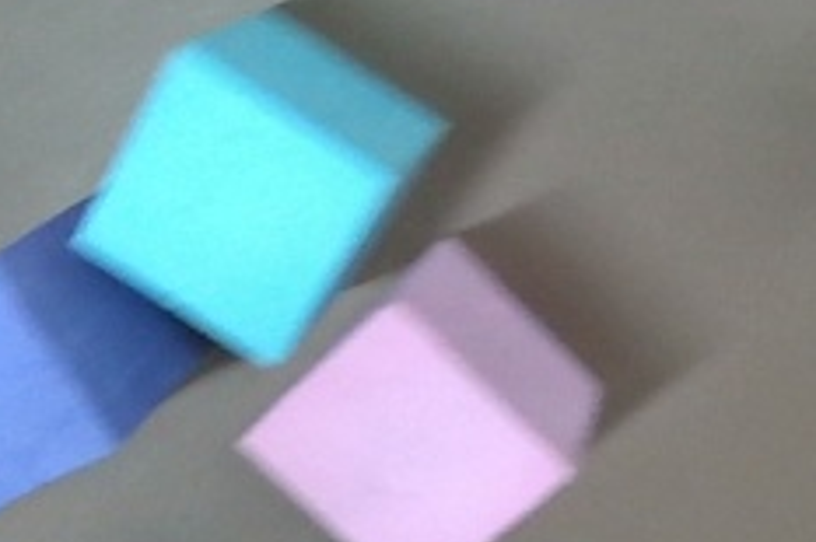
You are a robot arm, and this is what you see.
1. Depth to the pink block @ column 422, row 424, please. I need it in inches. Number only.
13.5
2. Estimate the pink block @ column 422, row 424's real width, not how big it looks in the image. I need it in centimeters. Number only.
8.2
